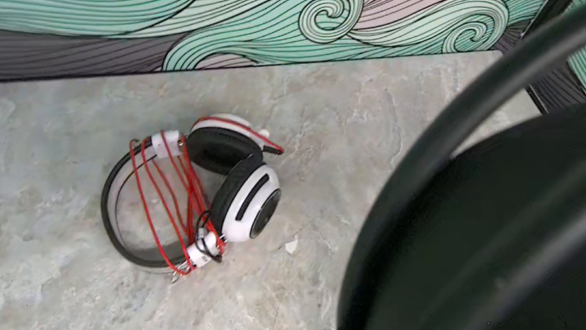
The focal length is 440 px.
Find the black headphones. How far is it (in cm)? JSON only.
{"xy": [224, 145], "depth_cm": 56.4}
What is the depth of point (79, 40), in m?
0.653
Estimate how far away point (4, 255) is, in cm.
50.6
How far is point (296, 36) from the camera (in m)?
0.787
